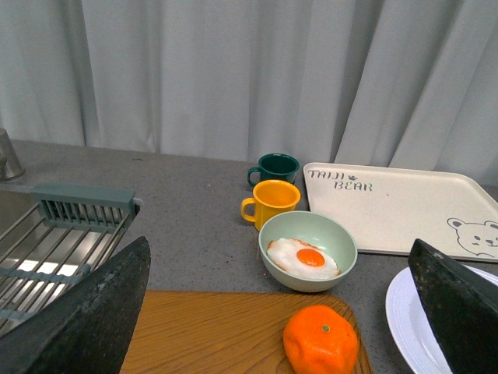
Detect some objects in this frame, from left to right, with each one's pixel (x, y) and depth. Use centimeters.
dish drying rack: [69, 231], 60.7 cm
wooden cutting board: [176, 332], 35.2 cm
yellow mug: [271, 198], 52.9 cm
dark green mug: [284, 167], 60.7 cm
fried egg: [297, 257], 44.1 cm
orange fruit: [317, 339], 29.6 cm
green bowl: [321, 231], 47.4 cm
white bear tray: [384, 209], 59.3 cm
gray curtain: [395, 83], 60.1 cm

